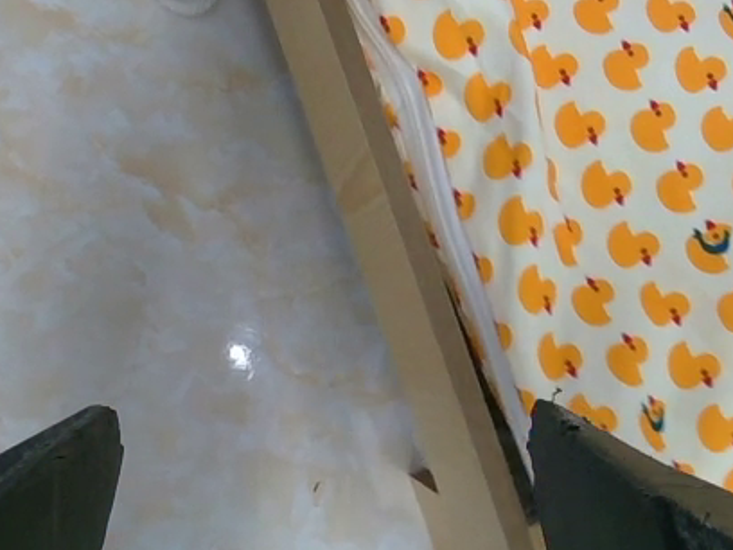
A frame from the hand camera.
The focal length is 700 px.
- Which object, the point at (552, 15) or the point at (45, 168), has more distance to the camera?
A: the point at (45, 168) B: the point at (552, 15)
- A
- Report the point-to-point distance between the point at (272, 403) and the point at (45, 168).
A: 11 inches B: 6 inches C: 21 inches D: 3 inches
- B
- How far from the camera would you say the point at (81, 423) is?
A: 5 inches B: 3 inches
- A
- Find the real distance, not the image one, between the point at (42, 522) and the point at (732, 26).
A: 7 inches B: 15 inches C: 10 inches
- C
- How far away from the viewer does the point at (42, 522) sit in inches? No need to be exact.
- 4 inches
